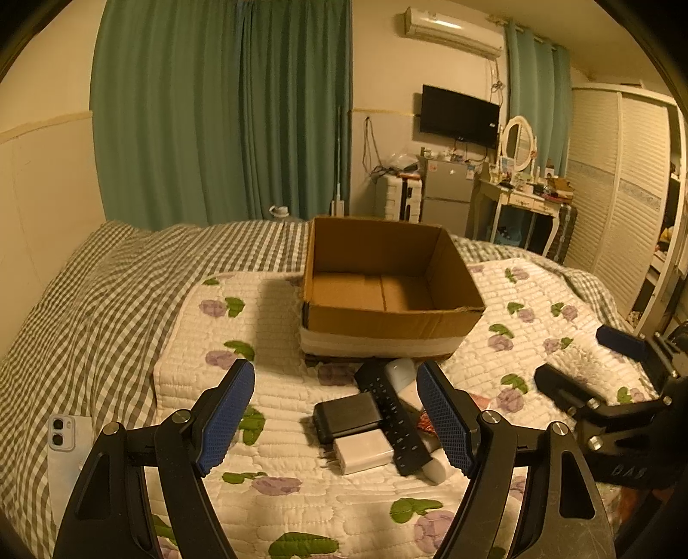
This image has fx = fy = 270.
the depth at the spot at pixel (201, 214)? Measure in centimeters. Depth: 140.3 cm.
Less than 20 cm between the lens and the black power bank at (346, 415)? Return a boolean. False
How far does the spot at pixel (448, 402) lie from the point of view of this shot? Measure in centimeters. Approximately 8.7 cm.
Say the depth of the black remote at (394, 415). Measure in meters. It's about 0.260 m away.
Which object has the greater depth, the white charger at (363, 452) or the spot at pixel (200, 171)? That would be the spot at pixel (200, 171).
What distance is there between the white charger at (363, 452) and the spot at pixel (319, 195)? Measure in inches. About 88.4 in, straight-line.
